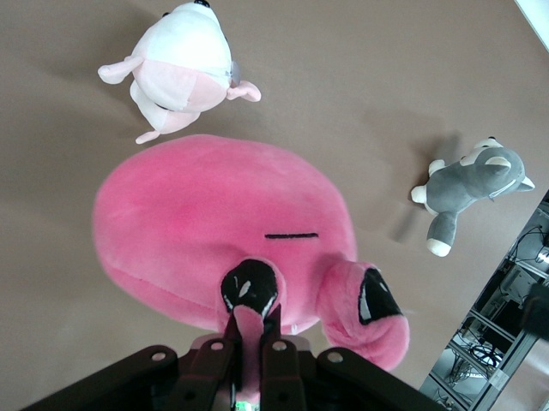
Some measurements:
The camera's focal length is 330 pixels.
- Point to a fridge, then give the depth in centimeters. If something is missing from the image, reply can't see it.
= can't see it
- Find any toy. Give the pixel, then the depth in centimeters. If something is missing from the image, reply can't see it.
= (214,223), 18 cm
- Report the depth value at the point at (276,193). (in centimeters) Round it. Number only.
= 19
